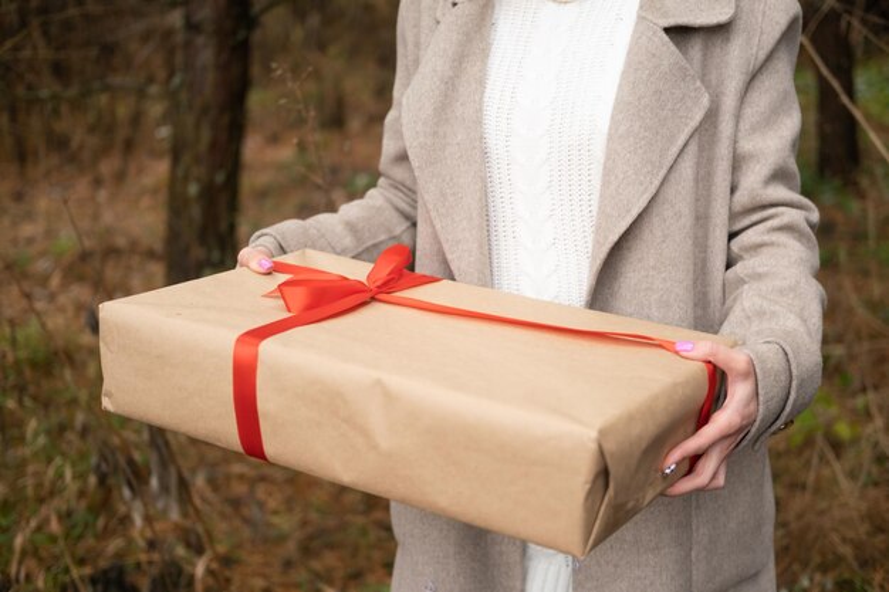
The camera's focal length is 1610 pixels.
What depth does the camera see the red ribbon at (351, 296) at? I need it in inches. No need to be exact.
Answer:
58 in.
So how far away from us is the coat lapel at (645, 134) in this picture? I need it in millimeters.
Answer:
1503 mm.
